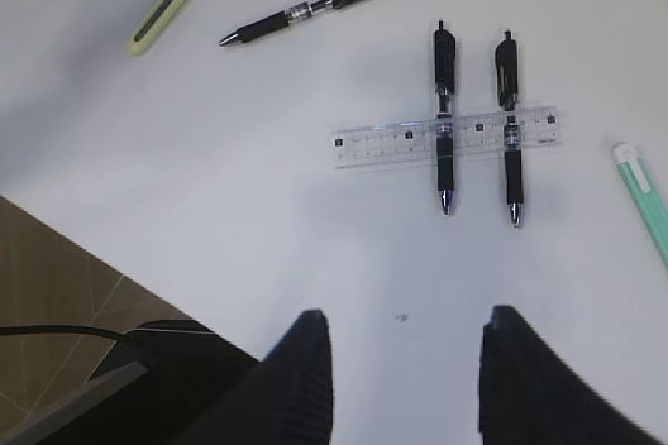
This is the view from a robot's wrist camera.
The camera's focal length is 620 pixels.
Q: Along the gripper's pointing direction, how far is the fingertip plane from the ruler? Give it in cm. Just the number.
A: 31.7
Q: Within 3cm, is the end effector aimed at the ruler?
A: no
